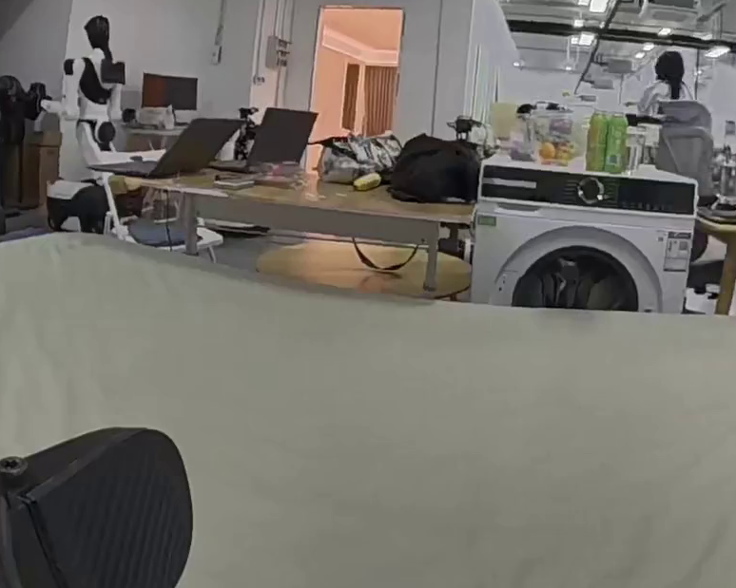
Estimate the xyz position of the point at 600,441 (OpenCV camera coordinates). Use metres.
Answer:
(0.262, 0.185, 0.590)

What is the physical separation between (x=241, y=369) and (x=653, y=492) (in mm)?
547

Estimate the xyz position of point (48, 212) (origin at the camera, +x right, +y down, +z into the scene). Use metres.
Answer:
(-2.389, -0.465, 3.617)

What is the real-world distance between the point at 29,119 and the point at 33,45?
94.2 cm

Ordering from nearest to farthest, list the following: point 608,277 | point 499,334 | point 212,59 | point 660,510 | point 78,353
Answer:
point 660,510
point 78,353
point 499,334
point 608,277
point 212,59

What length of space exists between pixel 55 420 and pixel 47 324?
0.988ft

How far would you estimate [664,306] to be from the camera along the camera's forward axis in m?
1.30

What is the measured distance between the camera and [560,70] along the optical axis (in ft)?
23.51

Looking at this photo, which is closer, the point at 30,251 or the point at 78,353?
the point at 78,353

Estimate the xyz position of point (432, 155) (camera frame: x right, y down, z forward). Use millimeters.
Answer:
(162, -357, 1356)

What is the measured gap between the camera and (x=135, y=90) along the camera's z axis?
5.04 m

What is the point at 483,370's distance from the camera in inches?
31.29

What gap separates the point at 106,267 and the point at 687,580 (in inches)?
46.65

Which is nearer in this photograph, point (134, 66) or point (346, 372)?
point (346, 372)

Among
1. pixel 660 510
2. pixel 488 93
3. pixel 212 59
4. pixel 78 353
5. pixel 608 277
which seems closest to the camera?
pixel 660 510

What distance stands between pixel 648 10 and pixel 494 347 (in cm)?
822.3

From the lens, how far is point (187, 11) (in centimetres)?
542.7

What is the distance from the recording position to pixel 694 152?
66.96 inches

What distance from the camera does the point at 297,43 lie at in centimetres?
620.3

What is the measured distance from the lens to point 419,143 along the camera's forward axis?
139.6cm

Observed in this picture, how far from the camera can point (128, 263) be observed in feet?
3.96

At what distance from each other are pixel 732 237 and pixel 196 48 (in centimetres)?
602.0

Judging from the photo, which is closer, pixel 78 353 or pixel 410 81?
pixel 78 353
